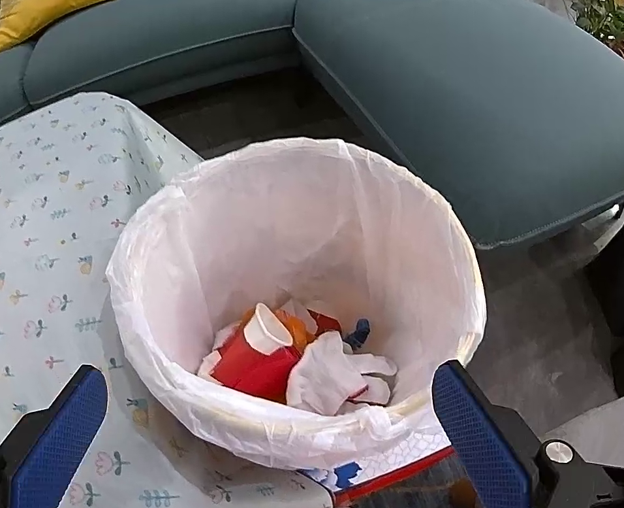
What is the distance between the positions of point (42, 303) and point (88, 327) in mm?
57

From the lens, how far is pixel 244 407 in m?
0.211

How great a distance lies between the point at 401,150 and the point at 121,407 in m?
0.513

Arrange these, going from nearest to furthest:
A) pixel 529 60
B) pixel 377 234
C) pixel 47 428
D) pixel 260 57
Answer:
pixel 47 428, pixel 377 234, pixel 529 60, pixel 260 57

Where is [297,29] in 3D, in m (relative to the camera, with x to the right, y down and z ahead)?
(-0.024, -0.530, 0.853)

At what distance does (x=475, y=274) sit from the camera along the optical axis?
0.266 meters

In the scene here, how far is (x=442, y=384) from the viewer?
104 mm

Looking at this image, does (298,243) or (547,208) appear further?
(547,208)

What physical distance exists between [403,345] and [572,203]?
34.5 centimetres

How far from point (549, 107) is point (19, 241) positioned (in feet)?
2.334

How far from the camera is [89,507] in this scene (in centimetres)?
18.4

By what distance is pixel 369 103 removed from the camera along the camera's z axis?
64.6 centimetres

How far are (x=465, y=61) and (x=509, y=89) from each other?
0.088 metres

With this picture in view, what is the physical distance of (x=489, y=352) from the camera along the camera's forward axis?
0.713 meters

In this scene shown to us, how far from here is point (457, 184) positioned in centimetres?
50.3

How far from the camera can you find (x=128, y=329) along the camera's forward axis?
220mm

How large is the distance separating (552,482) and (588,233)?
1.089 meters

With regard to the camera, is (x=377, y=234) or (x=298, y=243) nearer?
(x=377, y=234)

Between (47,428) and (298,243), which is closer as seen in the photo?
(47,428)

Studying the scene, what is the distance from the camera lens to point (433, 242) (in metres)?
0.316

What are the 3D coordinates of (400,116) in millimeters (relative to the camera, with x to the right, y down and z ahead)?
(138, -208, 583)

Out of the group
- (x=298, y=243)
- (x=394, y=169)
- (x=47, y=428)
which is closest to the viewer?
(x=47, y=428)

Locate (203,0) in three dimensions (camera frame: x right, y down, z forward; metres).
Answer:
(-0.245, -0.608, 0.809)
